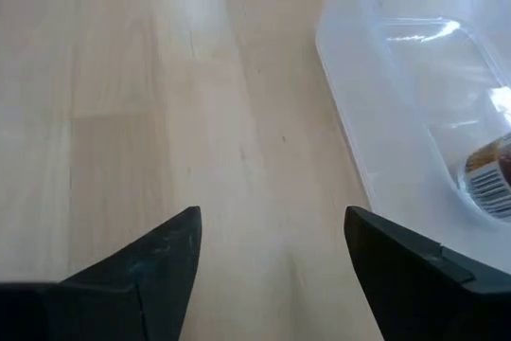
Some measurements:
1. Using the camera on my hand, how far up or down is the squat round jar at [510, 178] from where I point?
0.4 cm up
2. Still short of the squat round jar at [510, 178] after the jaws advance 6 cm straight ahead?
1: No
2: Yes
1: No
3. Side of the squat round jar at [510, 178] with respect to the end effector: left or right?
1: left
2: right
2: right
